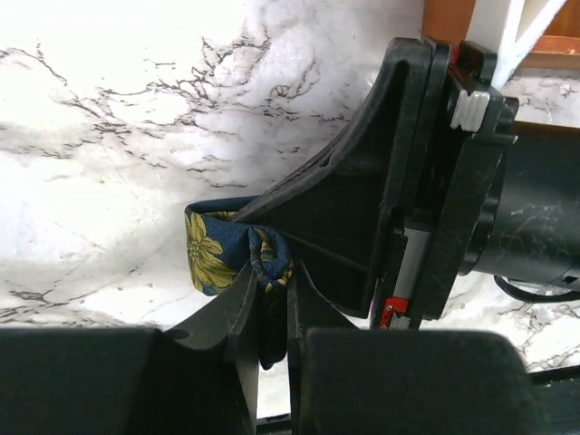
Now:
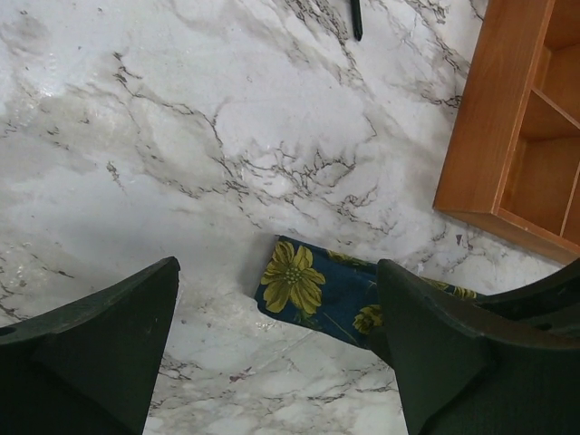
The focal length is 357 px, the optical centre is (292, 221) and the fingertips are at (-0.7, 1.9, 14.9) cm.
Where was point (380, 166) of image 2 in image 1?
[311, 28]
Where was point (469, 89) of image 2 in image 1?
out of view
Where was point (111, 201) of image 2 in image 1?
out of view
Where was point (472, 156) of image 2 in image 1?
out of view
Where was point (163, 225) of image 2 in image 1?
[46, 199]
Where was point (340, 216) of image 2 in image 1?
[270, 119]
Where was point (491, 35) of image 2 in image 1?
out of view
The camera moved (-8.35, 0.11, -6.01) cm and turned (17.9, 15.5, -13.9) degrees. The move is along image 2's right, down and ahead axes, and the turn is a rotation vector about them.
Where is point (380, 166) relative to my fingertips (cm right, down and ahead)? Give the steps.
In image 1: (311, 28)
Lens distortion: small
Corrected for the turn = (311, 28) rotated by (-17.9, -15.5, 13.9) degrees = (246, 151)
Disparity in x = 246 - 380 = -134 px
Pixels from centre = 246 - 292 = -46 px
Depth = (focal length · move right - pixels from centre · move ahead) / disparity = (357 · (-8.35) - (-46) · (-6.01)) / (-134) = (-2980.95 - 276.46) / (-134) = -3257.41 / (-134) = 24.3 cm
Right of the camera = (x - centre x) · depth / focal length = (380 - 292) · 24.3 / 357 = 6.0 cm
Down from the camera = (y - centre y) · depth / focal length = (166 - 221) · 24.3 / 357 = -3.7 cm
From the fingertips = (right, down, depth) - fingertips = (6.0, -3.7, 24.3) - (-0.7, 1.9, 14.9) = (6.7, -5.6, 9.4) cm
Is that point where the fingertips would close? no
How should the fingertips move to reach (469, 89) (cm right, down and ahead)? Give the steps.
In image 1: out of view, so can't triangulate
Depth ≈ 26.9 cm
Right of the camera ≈ 13.5 cm
Down from the camera ≈ -10.1 cm
From the fingertips = (right, down, depth) - fingertips = (13.5, -10.1, 26.9) - (-0.7, 1.9, 14.9) = (14.2, -12.0, 12.0) cm
Is that point where the fingertips would close? no
